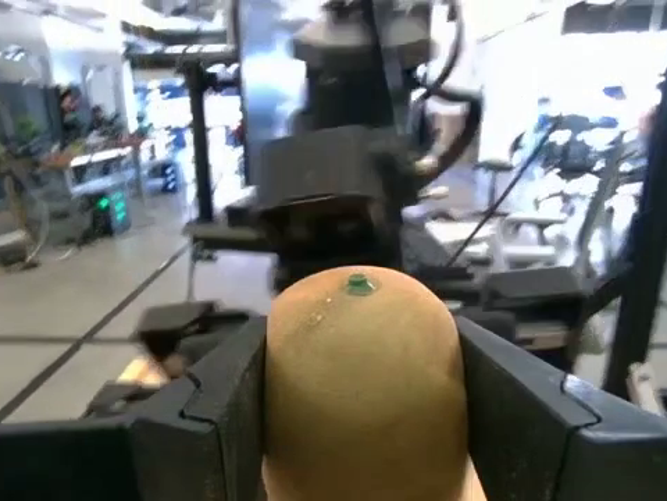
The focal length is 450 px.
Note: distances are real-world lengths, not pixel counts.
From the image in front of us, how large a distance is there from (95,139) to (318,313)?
5553 mm

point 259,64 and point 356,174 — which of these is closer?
point 356,174

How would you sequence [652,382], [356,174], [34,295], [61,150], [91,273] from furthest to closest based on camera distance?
[61,150]
[91,273]
[34,295]
[652,382]
[356,174]

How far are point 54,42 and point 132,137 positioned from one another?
1.225 meters

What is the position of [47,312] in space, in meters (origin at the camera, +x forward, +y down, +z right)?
(2.974, 0.422, -1.949)

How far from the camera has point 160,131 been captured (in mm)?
5500

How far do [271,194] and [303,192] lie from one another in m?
0.012

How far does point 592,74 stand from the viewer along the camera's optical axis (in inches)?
190.78

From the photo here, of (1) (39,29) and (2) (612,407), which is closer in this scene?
(2) (612,407)

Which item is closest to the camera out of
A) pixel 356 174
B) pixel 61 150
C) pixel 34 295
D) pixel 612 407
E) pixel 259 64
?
pixel 612 407

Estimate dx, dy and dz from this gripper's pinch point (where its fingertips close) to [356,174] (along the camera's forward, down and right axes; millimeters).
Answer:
(50, -47, 1)

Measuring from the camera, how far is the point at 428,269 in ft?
3.212

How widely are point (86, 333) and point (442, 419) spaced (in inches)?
120.68

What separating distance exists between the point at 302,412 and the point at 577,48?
229.29 inches

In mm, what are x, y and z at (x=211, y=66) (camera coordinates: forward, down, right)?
(1051, -434, -288)

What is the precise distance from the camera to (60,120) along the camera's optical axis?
15.054ft

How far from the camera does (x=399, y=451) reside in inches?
3.23

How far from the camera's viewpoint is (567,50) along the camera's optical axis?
4857mm

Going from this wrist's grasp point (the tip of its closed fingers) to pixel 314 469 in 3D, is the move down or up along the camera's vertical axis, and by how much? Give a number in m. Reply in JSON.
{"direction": "down", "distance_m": 0.021}

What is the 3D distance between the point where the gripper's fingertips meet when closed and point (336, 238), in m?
0.076

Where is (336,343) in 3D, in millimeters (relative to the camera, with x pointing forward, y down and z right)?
(84, 17, 1)

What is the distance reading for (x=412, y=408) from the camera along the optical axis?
82 mm

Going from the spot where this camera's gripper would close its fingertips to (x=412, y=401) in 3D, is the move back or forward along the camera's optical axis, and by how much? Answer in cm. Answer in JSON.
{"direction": "back", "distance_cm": 2.8}

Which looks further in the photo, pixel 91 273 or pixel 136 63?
pixel 136 63

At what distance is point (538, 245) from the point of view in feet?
5.290

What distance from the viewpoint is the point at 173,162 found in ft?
18.533

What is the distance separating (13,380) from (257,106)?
2.167m
